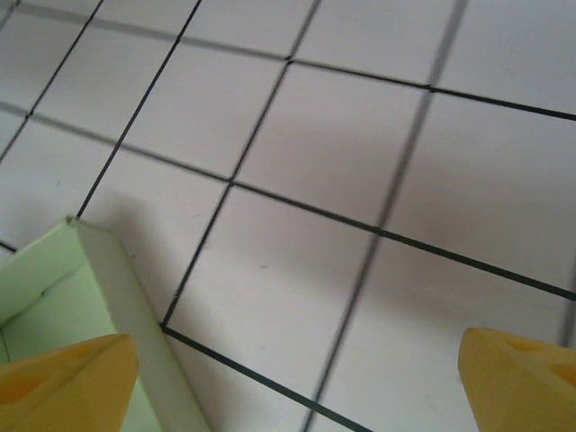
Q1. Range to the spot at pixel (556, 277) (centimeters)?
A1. 17.8

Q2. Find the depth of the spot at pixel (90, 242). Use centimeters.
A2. 20.6

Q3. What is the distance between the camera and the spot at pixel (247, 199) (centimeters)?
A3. 22.8

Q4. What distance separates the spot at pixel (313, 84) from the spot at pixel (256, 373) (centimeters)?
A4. 18.8

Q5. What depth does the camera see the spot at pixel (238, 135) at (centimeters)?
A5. 24.5

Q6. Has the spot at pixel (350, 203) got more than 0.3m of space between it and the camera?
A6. no

